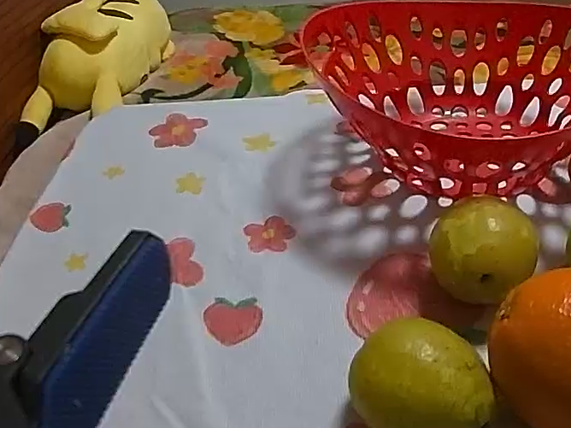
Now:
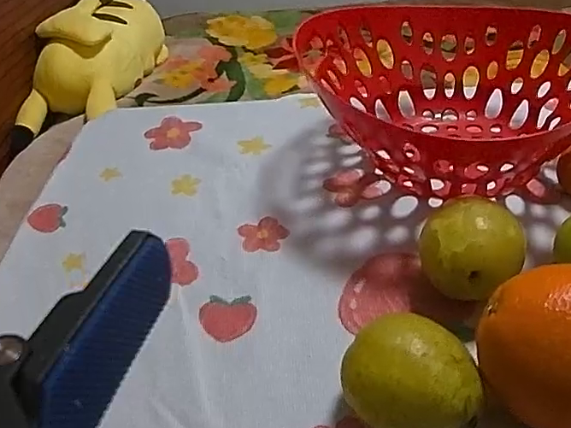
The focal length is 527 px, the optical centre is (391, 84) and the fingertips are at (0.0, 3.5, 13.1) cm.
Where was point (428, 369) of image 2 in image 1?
[439, 375]
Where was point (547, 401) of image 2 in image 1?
[561, 408]
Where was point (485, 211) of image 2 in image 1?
[497, 211]
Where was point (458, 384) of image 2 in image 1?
[470, 391]
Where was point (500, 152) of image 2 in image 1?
[511, 150]
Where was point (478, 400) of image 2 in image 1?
[490, 406]
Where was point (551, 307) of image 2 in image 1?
[566, 313]
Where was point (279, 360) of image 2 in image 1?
[286, 364]
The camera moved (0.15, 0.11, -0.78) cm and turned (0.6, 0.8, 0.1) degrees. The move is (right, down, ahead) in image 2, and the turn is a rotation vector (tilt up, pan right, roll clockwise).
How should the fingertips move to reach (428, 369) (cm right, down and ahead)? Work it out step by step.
Match in image 1: (439, 375)
Lens distortion: too large to triangulate
Depth by eye ≈ 19.7 cm
Right of the camera ≈ 1.5 cm
Down from the camera ≈ 11.9 cm
From the fingertips = (right, down, depth) − fingertips = (1.5, 11.9, 19.7) − (0.0, 3.5, 13.1) = (1.5, 8.4, 6.6) cm
Is that point where the fingertips would close? no
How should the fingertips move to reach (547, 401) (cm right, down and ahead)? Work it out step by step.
Match in image 1: (561, 408)
Lens distortion: too large to triangulate
Depth by eye ≈ 18.4 cm
Right of the camera ≈ 6.5 cm
Down from the camera ≈ 13.2 cm
From the fingertips = (right, down, depth) − fingertips = (6.5, 13.2, 18.4) − (0.0, 3.5, 13.1) = (6.5, 9.7, 5.3) cm
Is that point where the fingertips would close? no
